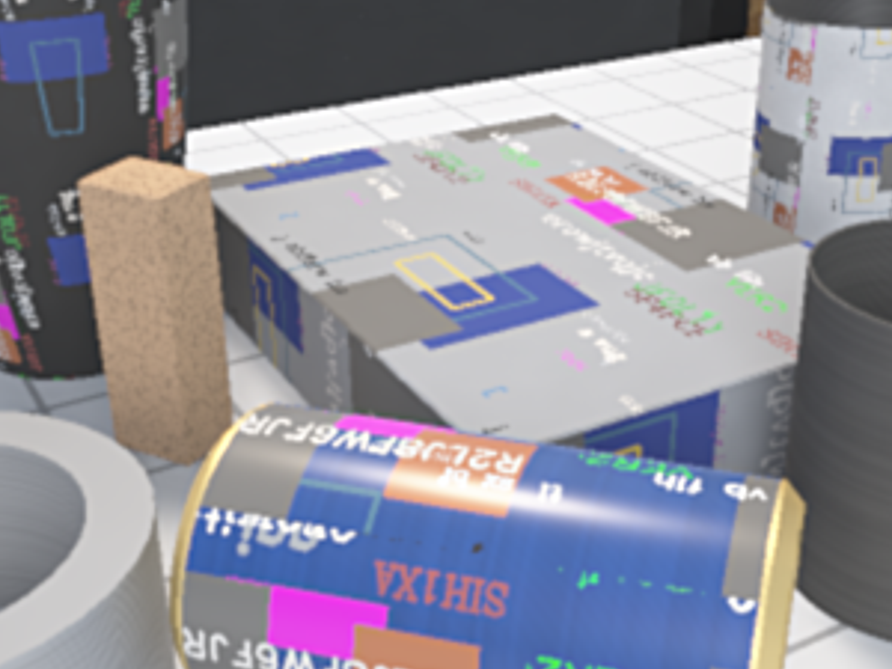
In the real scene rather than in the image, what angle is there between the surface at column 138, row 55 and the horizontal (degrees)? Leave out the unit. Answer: 86
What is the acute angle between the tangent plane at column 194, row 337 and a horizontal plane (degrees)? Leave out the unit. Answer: 90
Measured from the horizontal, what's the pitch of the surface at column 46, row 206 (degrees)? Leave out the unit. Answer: 83
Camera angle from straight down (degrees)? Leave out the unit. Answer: 63
